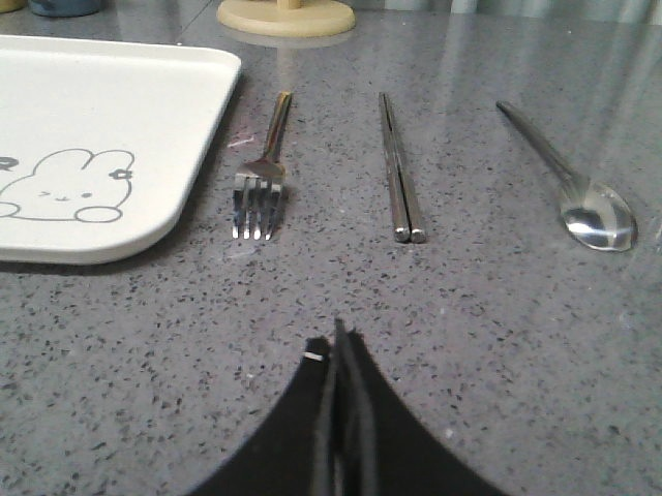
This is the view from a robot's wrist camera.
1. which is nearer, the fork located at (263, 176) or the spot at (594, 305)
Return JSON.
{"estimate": "spot at (594, 305)"}
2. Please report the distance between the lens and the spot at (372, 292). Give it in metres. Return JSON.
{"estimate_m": 0.204}
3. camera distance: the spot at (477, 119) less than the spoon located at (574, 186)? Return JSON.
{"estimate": false}
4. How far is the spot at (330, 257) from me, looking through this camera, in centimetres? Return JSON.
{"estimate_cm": 22.1}
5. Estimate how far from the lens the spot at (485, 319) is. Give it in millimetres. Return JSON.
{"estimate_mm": 196}
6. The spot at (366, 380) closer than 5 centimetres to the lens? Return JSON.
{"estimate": false}
